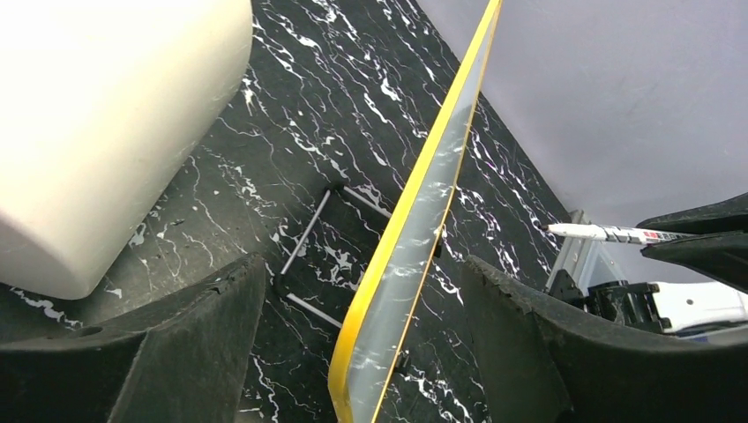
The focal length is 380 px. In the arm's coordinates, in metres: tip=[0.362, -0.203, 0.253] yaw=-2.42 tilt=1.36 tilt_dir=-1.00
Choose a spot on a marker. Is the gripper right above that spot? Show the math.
Marker: at (598, 233)
Where the gripper would land: (361, 260)
Error right in the picture ~ 0.160 m
Error up in the picture ~ 0.041 m
Picture right, in the arm's axes = (cos(yaw), sin(yaw)) = (cos(-2.42), sin(-2.42)) = (-0.751, -0.661)
Picture up, in the arm's axes = (-sin(yaw), cos(yaw)) = (0.661, -0.751)
Move = error right * picture right + error up * picture up = 0.160 * (-0.751, -0.661) + 0.041 * (0.661, -0.751) = (-0.093, -0.137) m
Target = tip + move = (0.362, -0.203) + (-0.093, -0.137) = (0.269, -0.340) m
Length of the move = sqrt((-0.093)**2 + (-0.137)**2) = 0.166 m
Lined up (within 0.02 m)? 0.166 >= 0.02, so no
